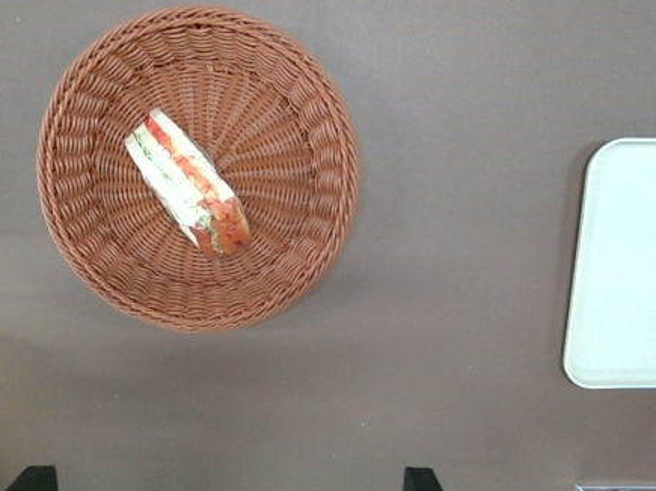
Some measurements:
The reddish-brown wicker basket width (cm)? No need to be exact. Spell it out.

twenty-nine centimetres

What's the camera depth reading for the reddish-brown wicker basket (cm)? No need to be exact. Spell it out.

fifty-six centimetres

